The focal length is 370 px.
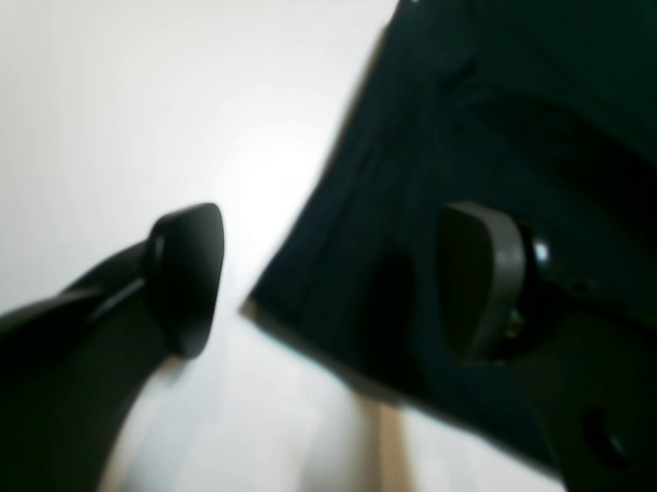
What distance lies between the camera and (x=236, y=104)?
0.497ft

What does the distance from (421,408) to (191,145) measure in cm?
13.5

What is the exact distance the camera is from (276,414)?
0.13 m

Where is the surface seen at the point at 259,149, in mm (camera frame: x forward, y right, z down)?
(150, -27, -39)

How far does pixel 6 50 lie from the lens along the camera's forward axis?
0.13m

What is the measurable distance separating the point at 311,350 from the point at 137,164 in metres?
0.09

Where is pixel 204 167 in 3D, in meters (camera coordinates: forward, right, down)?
(0.143, -0.047, -0.030)

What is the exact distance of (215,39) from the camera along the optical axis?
155 millimetres

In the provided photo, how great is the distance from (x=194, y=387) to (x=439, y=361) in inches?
3.69

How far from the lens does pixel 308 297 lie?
142 millimetres

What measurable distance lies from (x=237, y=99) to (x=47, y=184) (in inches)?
2.95

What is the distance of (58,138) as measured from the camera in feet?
0.43

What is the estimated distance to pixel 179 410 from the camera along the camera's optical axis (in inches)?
4.88

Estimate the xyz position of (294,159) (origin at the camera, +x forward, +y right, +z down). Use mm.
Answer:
(153, -14, -35)

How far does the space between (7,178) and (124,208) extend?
3.8 cm

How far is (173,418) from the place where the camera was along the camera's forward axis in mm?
123

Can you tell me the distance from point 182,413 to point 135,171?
0.09m

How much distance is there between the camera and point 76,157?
0.435 feet
